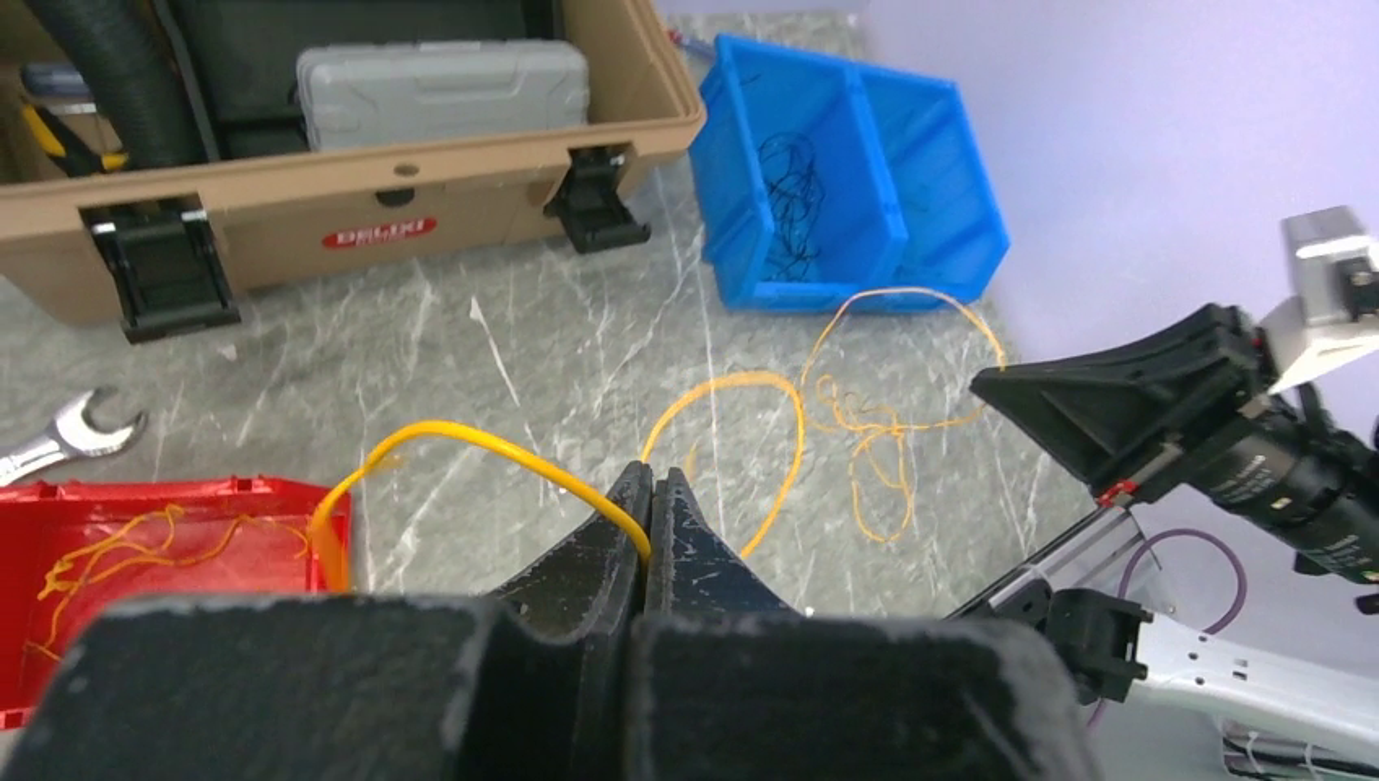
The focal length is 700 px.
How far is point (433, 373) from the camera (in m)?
0.550
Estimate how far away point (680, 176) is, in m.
0.715
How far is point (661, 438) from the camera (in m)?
0.615
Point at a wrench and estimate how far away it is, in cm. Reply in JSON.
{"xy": [69, 440], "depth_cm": 43.6}
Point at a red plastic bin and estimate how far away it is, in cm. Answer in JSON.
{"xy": [59, 519], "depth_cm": 39.6}
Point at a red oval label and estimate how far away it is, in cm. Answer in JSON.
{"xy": [361, 236], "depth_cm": 49.2}
